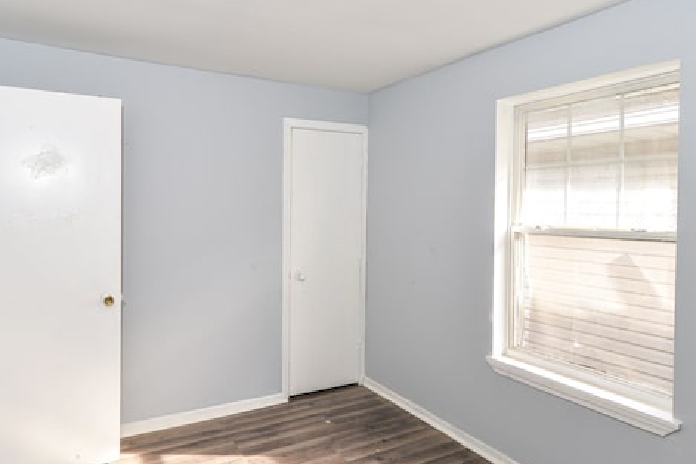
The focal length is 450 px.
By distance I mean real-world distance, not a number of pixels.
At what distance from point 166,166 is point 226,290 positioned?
984 mm

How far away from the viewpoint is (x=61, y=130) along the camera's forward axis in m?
2.31

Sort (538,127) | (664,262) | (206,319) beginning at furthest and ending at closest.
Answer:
(206,319), (538,127), (664,262)

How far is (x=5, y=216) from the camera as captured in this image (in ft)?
7.23

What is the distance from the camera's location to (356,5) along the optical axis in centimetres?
207

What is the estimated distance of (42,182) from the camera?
7.47 feet

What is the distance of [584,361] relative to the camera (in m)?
2.41

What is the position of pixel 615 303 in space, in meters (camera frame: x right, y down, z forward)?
(1.30, 0.35, 2.28)

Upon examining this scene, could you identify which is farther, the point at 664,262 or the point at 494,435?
the point at 494,435

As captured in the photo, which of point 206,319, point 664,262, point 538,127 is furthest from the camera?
point 206,319

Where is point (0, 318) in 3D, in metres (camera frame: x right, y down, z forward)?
(-1.80, 0.45, 2.21)

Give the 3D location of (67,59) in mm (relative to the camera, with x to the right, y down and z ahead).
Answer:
(-1754, -1073, 2643)

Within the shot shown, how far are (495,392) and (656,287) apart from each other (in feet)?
3.51

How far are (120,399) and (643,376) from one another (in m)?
2.93

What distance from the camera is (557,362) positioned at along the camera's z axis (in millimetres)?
2531

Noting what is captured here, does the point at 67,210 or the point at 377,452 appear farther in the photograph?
the point at 377,452

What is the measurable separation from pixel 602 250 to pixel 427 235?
1127 mm

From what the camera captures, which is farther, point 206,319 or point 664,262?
point 206,319

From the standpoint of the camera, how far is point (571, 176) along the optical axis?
2470mm

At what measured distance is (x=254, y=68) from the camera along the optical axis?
3041 mm

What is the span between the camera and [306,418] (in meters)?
3.26

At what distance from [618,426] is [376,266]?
198 centimetres

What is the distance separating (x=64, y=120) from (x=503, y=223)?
2559mm
